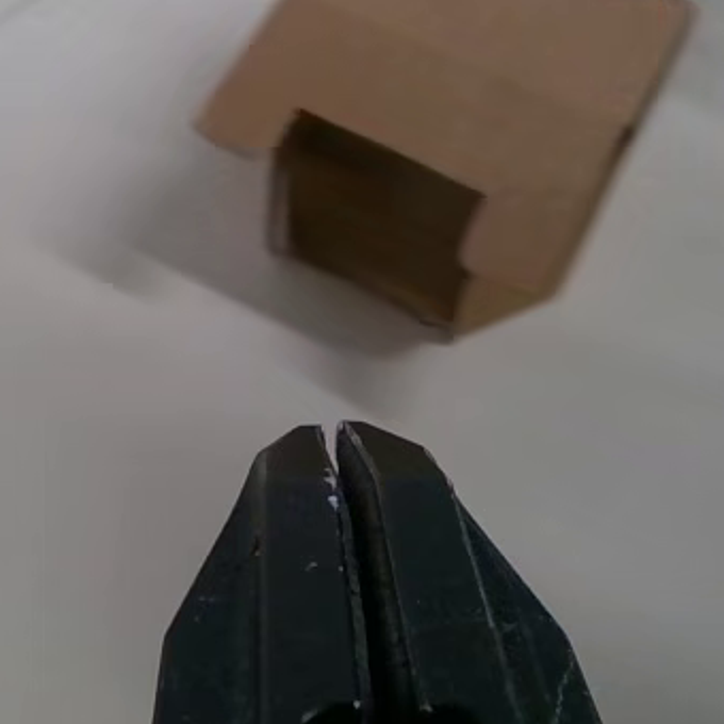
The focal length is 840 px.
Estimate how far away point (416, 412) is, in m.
0.228
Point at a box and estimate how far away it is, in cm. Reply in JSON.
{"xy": [452, 109], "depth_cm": 21.0}
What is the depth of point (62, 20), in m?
0.315
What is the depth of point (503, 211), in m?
0.202
